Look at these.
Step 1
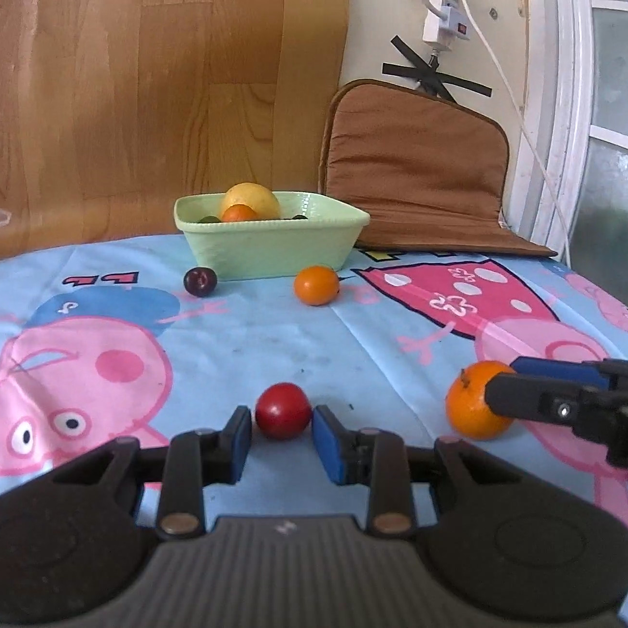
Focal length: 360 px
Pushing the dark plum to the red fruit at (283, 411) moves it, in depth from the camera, closer
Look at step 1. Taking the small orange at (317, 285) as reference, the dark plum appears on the left side in the photo.
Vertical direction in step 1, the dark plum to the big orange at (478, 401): down.
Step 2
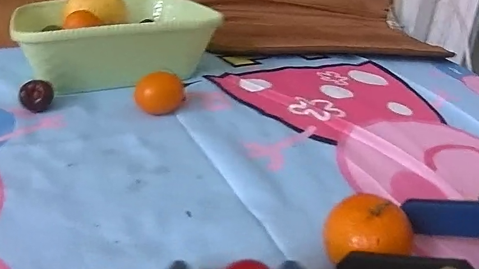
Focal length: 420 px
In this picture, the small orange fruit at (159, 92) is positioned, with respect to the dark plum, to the right.
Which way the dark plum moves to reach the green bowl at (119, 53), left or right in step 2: right.
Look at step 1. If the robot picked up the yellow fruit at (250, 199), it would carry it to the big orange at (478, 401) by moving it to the right in the frame.
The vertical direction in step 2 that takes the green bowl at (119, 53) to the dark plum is down.
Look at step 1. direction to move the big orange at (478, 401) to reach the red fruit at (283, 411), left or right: left
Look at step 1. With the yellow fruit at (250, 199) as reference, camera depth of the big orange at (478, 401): closer.
